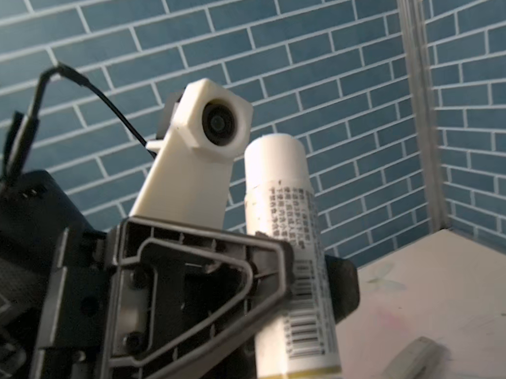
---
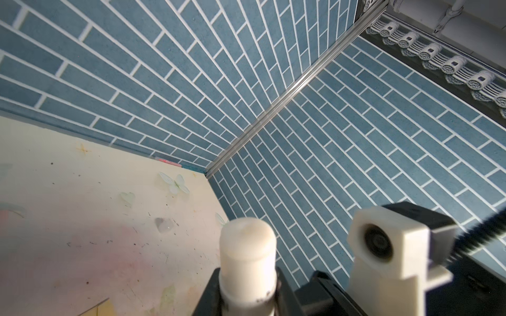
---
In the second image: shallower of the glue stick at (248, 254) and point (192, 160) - the glue stick at (248, 254)
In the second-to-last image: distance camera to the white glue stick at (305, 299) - 9 cm
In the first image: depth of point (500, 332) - 42 cm
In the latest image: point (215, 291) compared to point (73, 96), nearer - point (215, 291)
